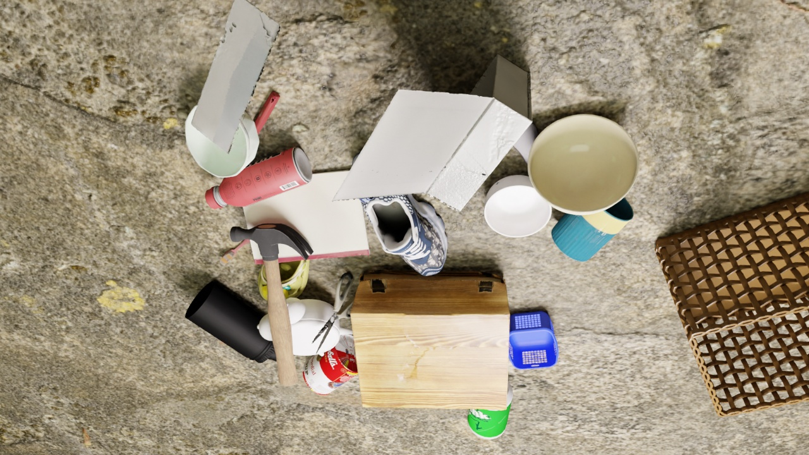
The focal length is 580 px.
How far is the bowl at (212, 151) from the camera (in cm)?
89.3
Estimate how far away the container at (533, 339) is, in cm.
113.0
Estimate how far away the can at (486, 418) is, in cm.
125.8
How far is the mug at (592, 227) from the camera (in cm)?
93.5
